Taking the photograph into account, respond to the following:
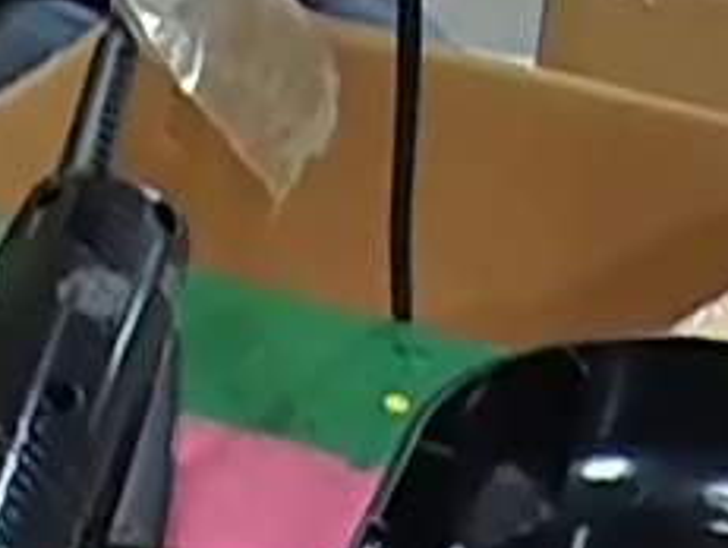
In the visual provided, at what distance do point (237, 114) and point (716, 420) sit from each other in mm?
134

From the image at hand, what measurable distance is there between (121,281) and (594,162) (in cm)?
99.1

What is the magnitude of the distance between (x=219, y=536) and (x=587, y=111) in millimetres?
912

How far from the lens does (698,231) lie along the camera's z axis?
1335mm

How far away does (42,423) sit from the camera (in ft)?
1.04

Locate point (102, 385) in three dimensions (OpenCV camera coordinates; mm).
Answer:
(-48, 21, 328)

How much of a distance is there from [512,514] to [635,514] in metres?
0.03

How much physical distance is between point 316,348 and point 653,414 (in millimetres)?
110

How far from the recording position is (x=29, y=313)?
330 millimetres

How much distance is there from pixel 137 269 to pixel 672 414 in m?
0.14

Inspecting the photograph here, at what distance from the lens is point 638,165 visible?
129.9 cm

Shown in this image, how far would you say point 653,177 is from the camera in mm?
1303

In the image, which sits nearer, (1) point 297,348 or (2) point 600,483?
(2) point 600,483

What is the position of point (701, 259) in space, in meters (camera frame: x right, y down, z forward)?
(0.251, -0.011, 1.366)

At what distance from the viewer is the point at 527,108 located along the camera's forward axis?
1.28 meters

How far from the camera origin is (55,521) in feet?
1.02

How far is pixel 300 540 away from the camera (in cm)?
40.0

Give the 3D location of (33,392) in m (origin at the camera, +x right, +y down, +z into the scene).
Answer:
(-0.060, 0.021, 0.319)

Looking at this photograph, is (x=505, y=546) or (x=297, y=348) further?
(x=297, y=348)

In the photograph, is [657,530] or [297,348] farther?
[297,348]

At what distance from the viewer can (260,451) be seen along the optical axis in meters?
0.43
